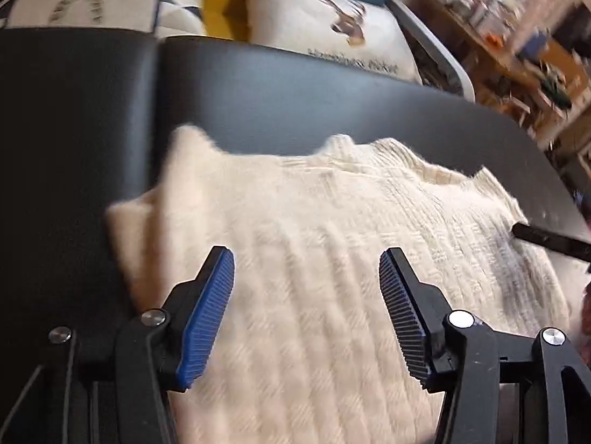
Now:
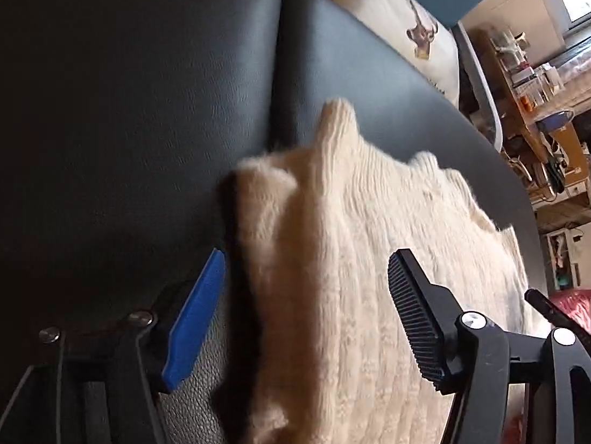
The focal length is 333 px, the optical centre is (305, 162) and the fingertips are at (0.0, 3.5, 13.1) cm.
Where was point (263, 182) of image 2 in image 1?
[126, 218]
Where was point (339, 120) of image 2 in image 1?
[183, 146]
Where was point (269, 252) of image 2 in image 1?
[138, 267]
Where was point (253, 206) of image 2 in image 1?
[120, 237]
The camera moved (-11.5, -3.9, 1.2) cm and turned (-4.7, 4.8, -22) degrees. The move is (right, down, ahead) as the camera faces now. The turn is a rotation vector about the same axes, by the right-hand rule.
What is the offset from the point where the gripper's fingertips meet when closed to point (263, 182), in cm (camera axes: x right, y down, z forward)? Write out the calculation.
Match in image 1: (126, 218)
Lens distortion: too large to triangulate
Depth by eye ≈ 17.6 cm
Right of the camera = (x - centre x) * depth / focal length = (263 - 305) * 17.6 / 333 = -2.2 cm
Down from the camera = (y - centre y) * depth / focal length = (182 - 162) * 17.6 / 333 = 1.1 cm
Offset = (right, down, depth) - fingertips = (-2.2, 1.1, 17.6) - (0.0, 3.5, 13.1) = (-2.2, -2.4, 4.5) cm
Between the fingers? no
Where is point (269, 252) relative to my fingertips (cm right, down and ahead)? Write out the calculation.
Match in image 1: (138, 267)
Lens distortion: too large to triangulate
Depth by eye ≈ 16.1 cm
Right of the camera ≈ -1.8 cm
Down from the camera ≈ 4.5 cm
Offset = (right, down, depth) - fingertips = (-1.8, 4.5, 16.1) - (0.0, 3.5, 13.1) = (-1.8, 1.0, 3.0) cm
Between the fingers? no
